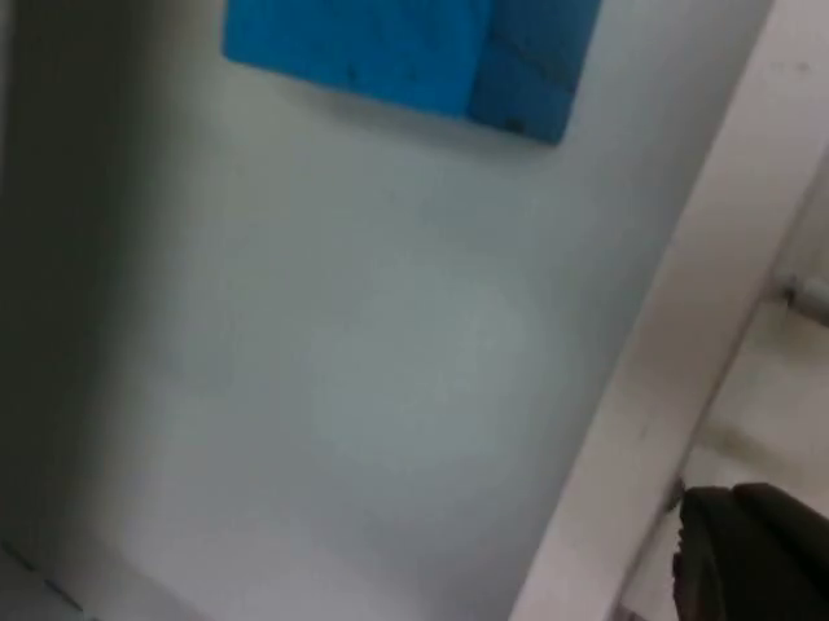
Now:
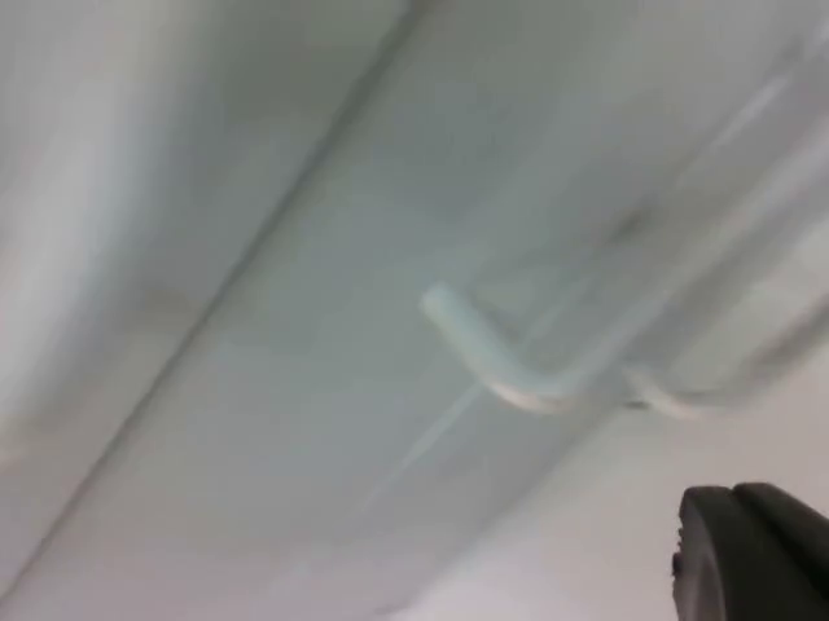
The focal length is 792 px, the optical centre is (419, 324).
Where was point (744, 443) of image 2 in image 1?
[398, 379]
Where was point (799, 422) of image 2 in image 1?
[428, 339]
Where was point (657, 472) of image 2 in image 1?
[351, 440]
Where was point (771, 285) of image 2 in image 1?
[362, 227]
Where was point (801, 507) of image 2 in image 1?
on the gripper
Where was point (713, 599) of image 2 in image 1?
on the gripper
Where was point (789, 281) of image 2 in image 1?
[373, 217]
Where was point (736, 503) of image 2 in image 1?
on the gripper
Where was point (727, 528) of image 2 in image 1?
on the gripper
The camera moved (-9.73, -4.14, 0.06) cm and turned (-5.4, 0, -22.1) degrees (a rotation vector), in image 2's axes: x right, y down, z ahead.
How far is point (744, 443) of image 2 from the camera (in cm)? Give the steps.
Same point in image 1: (398, 379)
Lens distortion: small
With the camera's turn undone = (398, 379) rotated by (5.4, 0, 22.1) degrees = (393, 294)
Disparity in x = 393 - 744 = -351 px
Pixels from centre = 393 - 419 = -26 px
Depth = (focal length * move right - pixels from centre * move ahead) / disparity = (792 * (-9.73) - (-26) * 0.06) / (-351) = (-7706.16 - (-1.56)) / (-351) = -7704.6 / (-351) = 22.0 cm
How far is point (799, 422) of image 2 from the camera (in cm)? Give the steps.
Same point in image 1: (428, 339)
Lens distortion: small
With the camera's turn undone = (428, 339) rotated by (5.4, 0, 22.1) degrees = (436, 268)
Disparity in x = 436 - 799 = -363 px
Pixels from centre = 436 - 419 = 17 px
Depth = (focal length * move right - pixels from centre * move ahead) / disparity = (792 * (-9.73) - 17 * 0.06) / (-363) = (-7706.16 - 1.02) / (-363) = -7707.18 / (-363) = 21.2 cm
